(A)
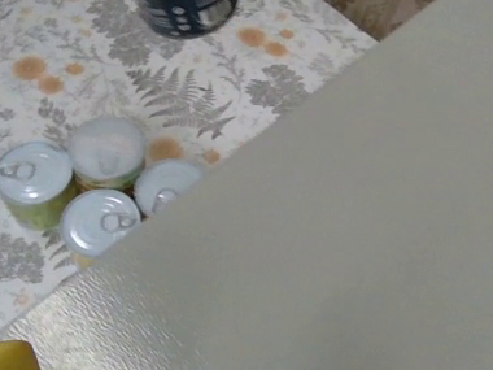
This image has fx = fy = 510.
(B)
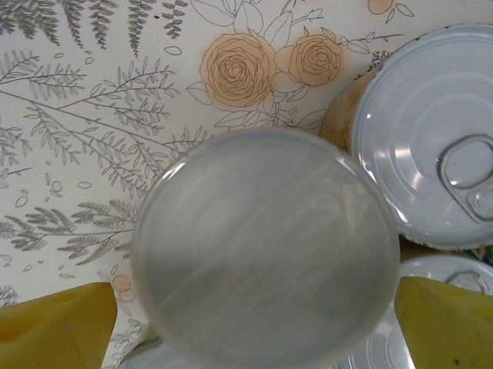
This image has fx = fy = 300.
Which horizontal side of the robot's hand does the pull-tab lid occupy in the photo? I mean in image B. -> Right.
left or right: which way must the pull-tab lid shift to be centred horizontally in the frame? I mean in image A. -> Right.
